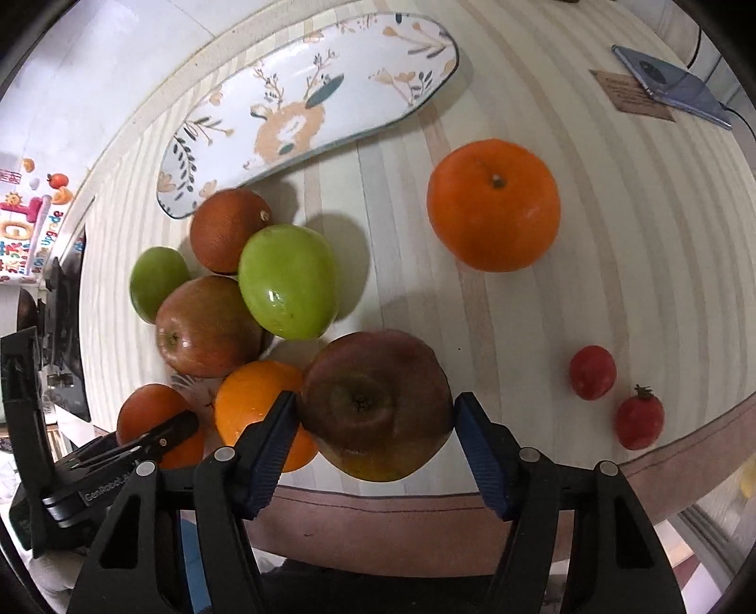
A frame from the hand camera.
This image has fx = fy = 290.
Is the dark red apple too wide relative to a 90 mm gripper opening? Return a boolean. False
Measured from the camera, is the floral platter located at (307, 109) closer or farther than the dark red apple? Farther.
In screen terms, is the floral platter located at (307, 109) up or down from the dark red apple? Up.
